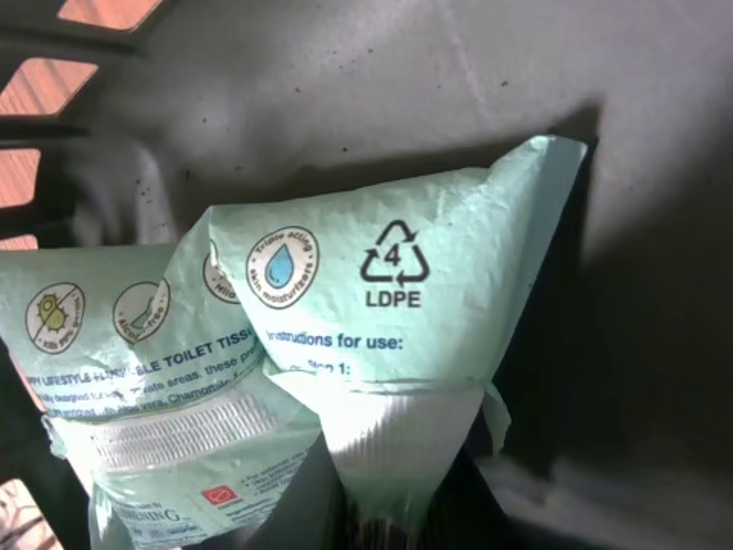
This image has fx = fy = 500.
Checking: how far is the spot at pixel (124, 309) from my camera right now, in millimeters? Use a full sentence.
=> The z-distance from the camera to the spot at pixel (124, 309) is 92mm.
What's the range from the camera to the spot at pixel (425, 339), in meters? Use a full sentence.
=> From the lens, the spot at pixel (425, 339) is about 0.071m away.
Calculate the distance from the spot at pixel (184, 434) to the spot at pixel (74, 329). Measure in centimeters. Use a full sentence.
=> Measured point to point, the spot at pixel (184, 434) and the spot at pixel (74, 329) are 2.8cm apart.
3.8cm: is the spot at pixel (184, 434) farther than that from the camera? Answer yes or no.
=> yes
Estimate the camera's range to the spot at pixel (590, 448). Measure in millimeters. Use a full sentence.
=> Along the camera's viewing axis, the spot at pixel (590, 448) is 93mm out.
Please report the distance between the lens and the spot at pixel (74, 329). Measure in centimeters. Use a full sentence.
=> The camera sees the spot at pixel (74, 329) at a depth of 9.2cm.
